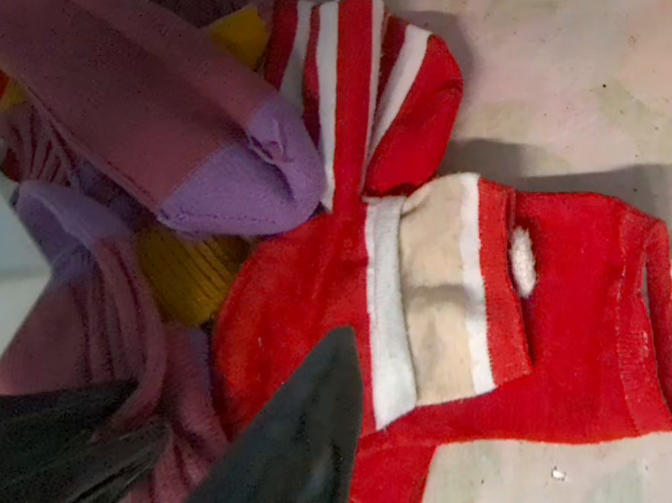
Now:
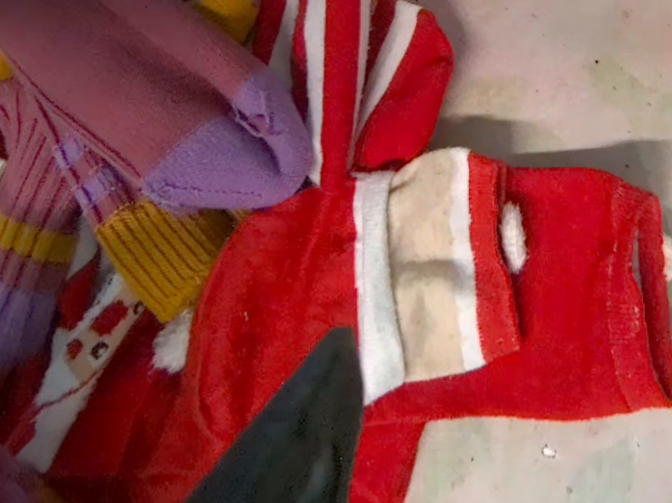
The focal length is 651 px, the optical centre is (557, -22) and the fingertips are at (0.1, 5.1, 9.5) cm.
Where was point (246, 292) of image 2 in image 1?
[261, 318]
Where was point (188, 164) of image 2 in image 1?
[203, 191]
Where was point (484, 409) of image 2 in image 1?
[495, 432]
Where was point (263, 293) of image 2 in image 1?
[277, 318]
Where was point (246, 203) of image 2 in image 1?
[261, 229]
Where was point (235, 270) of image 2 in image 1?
[249, 296]
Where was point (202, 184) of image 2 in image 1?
[217, 211]
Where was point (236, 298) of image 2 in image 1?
[251, 323]
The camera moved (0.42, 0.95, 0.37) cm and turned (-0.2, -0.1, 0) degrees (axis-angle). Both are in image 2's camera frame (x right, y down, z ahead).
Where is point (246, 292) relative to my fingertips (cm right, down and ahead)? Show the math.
Match in image 1: (261, 318)
Lens distortion: small, but non-square pixels can throw off triangulation
Estimated depth ≈ 23.9 cm
Right of the camera ≈ -11.5 cm
Down from the camera ≈ 10.8 cm
From the fingertips = (right, down, depth) − fingertips = (-11.5, 10.8, 23.9) − (0.1, 5.1, 9.5) = (-11.6, 5.7, 14.4) cm
Would closing now pinch that exact spot? no
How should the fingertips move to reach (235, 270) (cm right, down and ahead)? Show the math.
Match in image 1: (249, 296)
Lens distortion: small, but non-square pixels can throw off triangulation
Estimated depth ≈ 23.9 cm
Right of the camera ≈ -11.9 cm
Down from the camera ≈ 10.0 cm
From the fingertips = (right, down, depth) − fingertips = (-11.9, 10.0, 23.9) − (0.1, 5.1, 9.5) = (-12.0, 4.9, 14.4) cm
Would closing now pinch that exact spot? no
